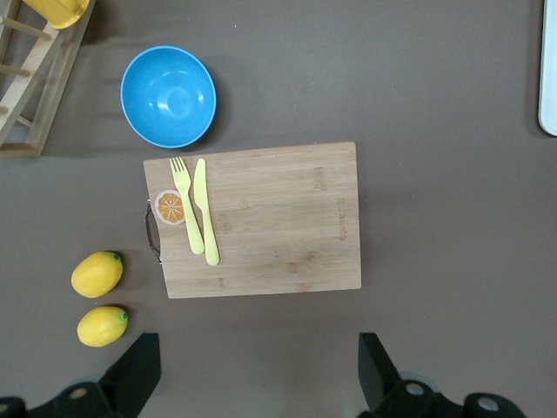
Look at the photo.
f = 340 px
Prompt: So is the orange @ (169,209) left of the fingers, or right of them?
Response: Left

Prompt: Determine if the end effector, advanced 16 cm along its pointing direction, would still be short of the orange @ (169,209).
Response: Yes

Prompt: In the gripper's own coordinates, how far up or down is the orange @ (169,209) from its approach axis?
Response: 3.4 cm up

